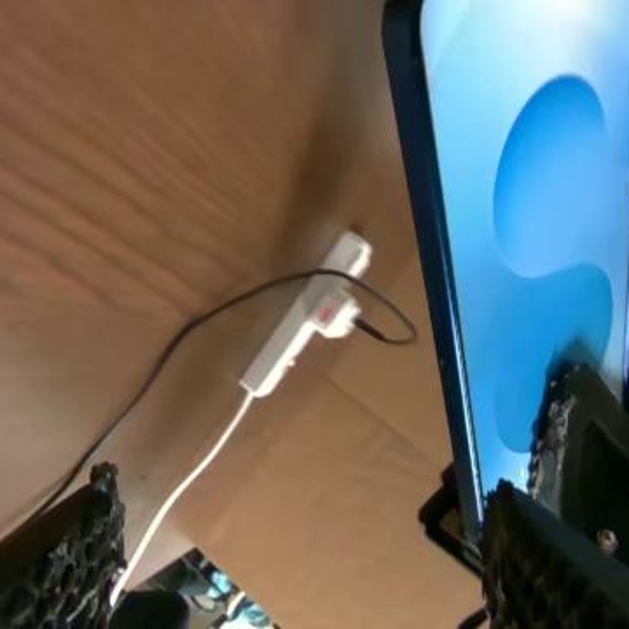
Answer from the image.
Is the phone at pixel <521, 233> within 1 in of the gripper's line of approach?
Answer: no
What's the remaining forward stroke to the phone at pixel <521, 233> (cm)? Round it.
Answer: 4 cm
